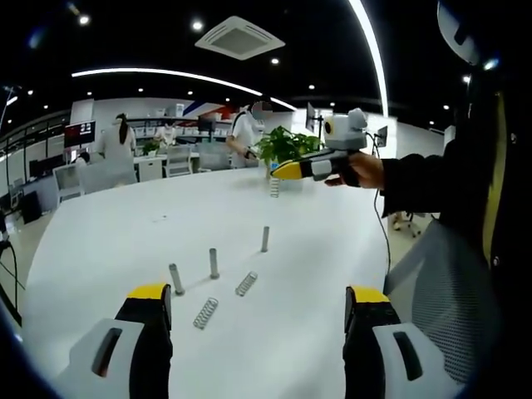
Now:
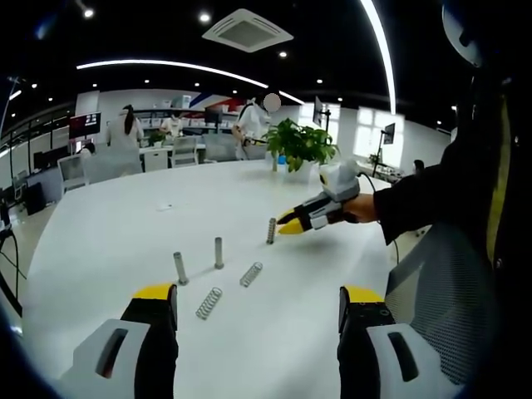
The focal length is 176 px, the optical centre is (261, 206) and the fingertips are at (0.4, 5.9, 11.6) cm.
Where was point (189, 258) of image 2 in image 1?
[184, 270]
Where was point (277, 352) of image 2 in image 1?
[275, 358]
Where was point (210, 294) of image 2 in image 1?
[207, 304]
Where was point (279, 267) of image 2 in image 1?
[275, 275]
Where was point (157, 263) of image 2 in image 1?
[153, 272]
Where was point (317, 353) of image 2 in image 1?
[320, 357]
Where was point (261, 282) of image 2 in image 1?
[257, 291]
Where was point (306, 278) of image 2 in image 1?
[303, 286]
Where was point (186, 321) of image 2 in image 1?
[184, 330]
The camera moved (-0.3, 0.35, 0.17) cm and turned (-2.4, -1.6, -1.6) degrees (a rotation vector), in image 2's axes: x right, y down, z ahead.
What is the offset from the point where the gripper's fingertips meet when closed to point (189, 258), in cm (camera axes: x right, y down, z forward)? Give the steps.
Same point in image 1: (184, 270)
Lens distortion: too large to triangulate
Depth ≈ 29.6 cm
Right of the camera ≈ -13.4 cm
Down from the camera ≈ 9.6 cm
Offset = (right, down, depth) - fingertips = (-13.4, 9.6, 29.6) - (0.4, 5.9, 11.6) = (-13.8, 3.7, 18.0) cm
If I closed now, would that point be between the fingertips? no
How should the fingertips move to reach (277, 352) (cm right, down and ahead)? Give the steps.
Same point in image 1: (275, 358)
Lens distortion: too large to triangulate
Depth ≈ 15.4 cm
Right of the camera ≈ 1.8 cm
Down from the camera ≈ 17.0 cm
Offset = (right, down, depth) - fingertips = (1.8, 17.0, 15.4) - (0.4, 5.9, 11.6) = (1.4, 11.1, 3.8) cm
If I closed now, would that point be between the fingertips? no
